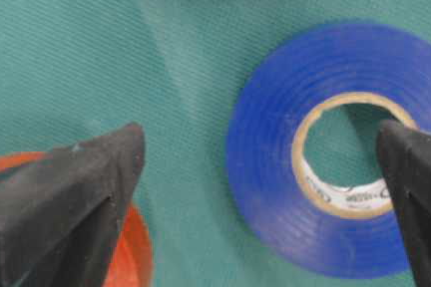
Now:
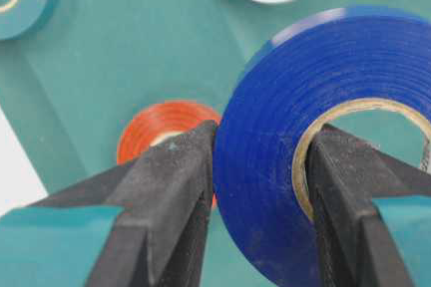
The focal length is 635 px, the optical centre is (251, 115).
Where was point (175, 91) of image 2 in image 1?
[31, 135]
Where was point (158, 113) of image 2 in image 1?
out of view
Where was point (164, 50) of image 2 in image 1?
[8, 52]
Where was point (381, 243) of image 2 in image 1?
on the gripper
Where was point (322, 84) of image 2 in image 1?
moved
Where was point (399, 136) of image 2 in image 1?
out of view
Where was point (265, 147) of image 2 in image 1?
moved
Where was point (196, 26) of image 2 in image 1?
[73, 7]
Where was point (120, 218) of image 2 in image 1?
on the gripper
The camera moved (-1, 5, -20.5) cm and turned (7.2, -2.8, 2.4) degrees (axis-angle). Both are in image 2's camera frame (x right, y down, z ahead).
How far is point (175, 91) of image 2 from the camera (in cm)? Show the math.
Same point in image 1: (31, 135)
Lens distortion: small
Corrected for the turn = (31, 135) rotated by (-7.2, 2.8, -2.4) degrees = (65, 223)
Parallax in y = 223 - 91 = 132 px
Pixels from centre = 223 - 115 = 108 px
Depth = (focal length · move down - pixels from centre · move ahead) / parallax = (635 · 5 - 108 · (-20.5)) / 132 = (3175 - (-2214)) / 132 = 5389 / 132 = 40.8 cm
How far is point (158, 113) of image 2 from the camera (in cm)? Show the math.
Same point in image 1: out of view, so can't triangulate
Depth ≈ 39.1 cm
